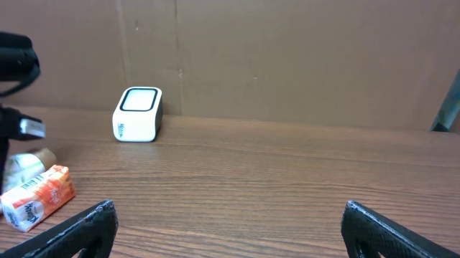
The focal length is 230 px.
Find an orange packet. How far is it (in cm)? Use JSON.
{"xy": [36, 198], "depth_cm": 29.2}
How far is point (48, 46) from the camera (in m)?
0.605
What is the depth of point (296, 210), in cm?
34.3
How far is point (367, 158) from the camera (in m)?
0.481
